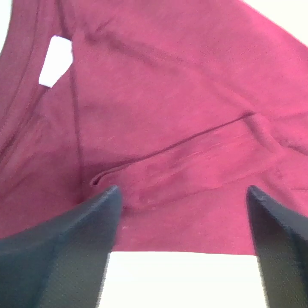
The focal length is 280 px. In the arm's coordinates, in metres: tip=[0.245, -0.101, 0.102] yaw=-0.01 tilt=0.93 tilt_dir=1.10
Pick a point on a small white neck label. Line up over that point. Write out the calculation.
Small white neck label: pixel (55, 60)
Spot straight below the gripper: (131, 174)
Error right in the image ≈ -0.053 m
Error up in the image ≈ 0.084 m
Image right, in the arm's axes = (cos(yaw), sin(yaw)) = (cos(-0.01), sin(-0.01)) = (1.000, -0.010)
Image up, in the arm's axes = (-sin(yaw), cos(yaw)) = (0.010, 1.000)
Move = error right × image right + error up × image up = -0.053 × (1.000, -0.010) + 0.084 × (0.010, 1.000) = (-0.052, 0.085) m
New position = tip + move = (0.245, -0.101) + (-0.052, 0.085) = (0.193, -0.016) m
Distance to move = √((-0.052)² + 0.085²) = 0.100 m
Lined up before the move (within 0.02 m)? 0.100 ≥ 0.02, so no
